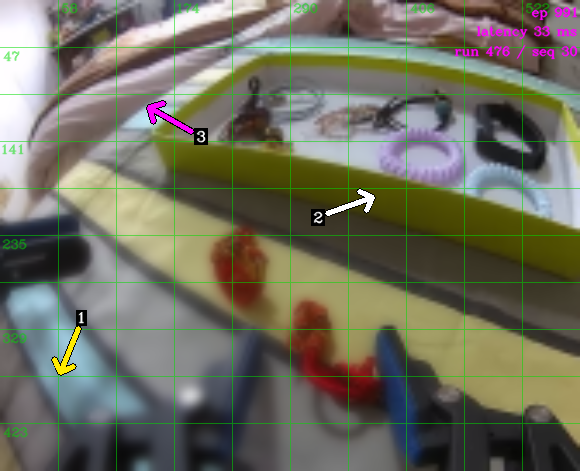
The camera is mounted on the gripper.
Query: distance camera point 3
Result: The estimated depth of point 3 from the camera is 0.329 meters.
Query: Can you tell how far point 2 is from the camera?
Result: The range from the camera to point 2 is 0.146 meters.
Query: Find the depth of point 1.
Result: Along the camera's viewing axis, point 1 is 0.133 meters out.
